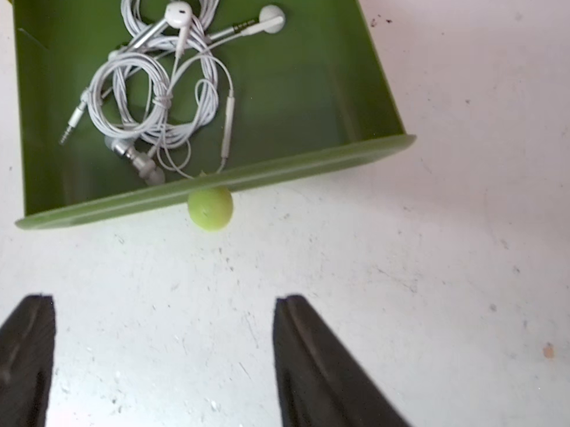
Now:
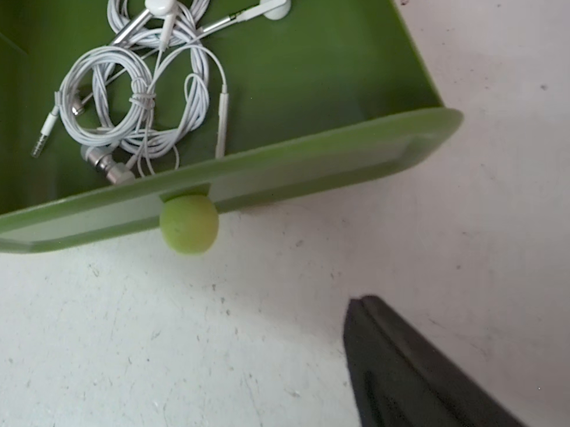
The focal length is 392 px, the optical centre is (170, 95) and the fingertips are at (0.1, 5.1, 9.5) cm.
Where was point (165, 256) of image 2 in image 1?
[180, 227]
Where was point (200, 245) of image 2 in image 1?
[219, 224]
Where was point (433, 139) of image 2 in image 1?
[394, 151]
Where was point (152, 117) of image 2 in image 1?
[168, 112]
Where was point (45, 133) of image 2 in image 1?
[72, 124]
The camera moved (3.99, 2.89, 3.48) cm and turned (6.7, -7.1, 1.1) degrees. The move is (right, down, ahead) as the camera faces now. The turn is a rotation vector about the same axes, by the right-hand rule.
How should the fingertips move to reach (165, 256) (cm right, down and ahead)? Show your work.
Same point in image 1: (180, 227)
Lens distortion: small
With the camera's turn undone = (180, 227) rotated by (-6.7, 7.1, -1.1) degrees = (234, 282)
Parallax in x = 234 - 165 = 69 px
Pixels from centre = 234 - 170 = 64 px
Depth = (focal length * move right - pixels from centre * move ahead) / parallax = (392 * 3.99 - 64 * 3.48) / 69 = (1564.08 - 222.72) / 69 = 1341.36 / 69 = 19.4 cm
Right of the camera ≈ -0.2 cm
Down from the camera ≈ 7.4 cm
From the fingertips = (right, down, depth) - fingertips = (-0.2, 7.4, 19.4) - (0.1, 5.1, 9.5) = (-0.3, 2.3, 9.9) cm
Would the fingertips close on that exact spot? no
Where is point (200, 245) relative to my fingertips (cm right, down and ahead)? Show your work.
Same point in image 1: (219, 224)
Lens distortion: small
With the camera's turn undone = (219, 224) rotated by (-6.7, 7.1, -1.1) degrees = (276, 280)
Parallax in x = 276 - 200 = 76 px
Pixels from centre = 276 - 170 = 106 px
Depth = (focal length * move right - pixels from centre * move ahead) / parallax = (392 * 3.99 - 106 * 3.48) / 76 = (1564.08 - 368.88) / 76 = 1195.2 / 76 = 15.7 cm
Right of the camera ≈ 1.2 cm
Down from the camera ≈ 5.6 cm
From the fingertips = (right, down, depth) - fingertips = (1.2, 5.6, 15.7) - (0.1, 5.1, 9.5) = (1.1, 0.5, 6.2) cm
Would the fingertips close on that exact spot? no
